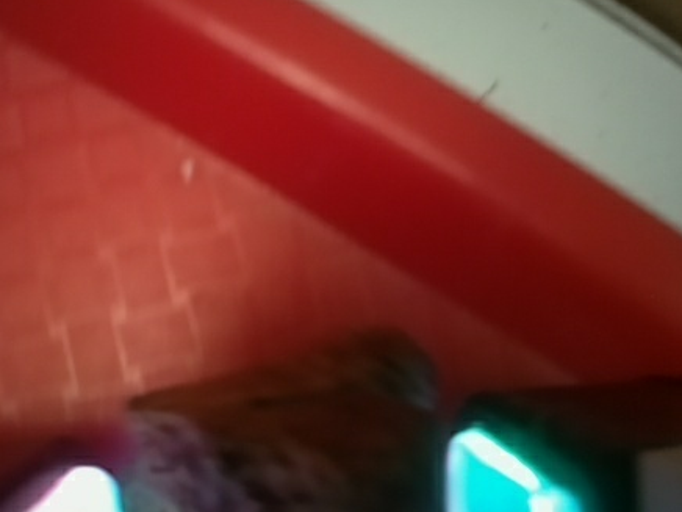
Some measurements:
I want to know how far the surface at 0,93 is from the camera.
Approximately 6.7 cm.
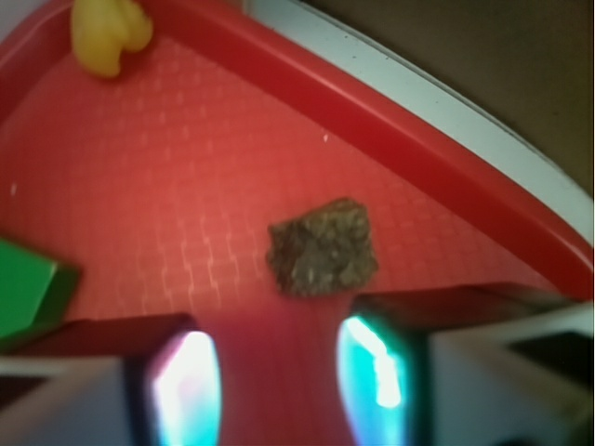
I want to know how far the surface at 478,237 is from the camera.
Approximately 12.7 cm.
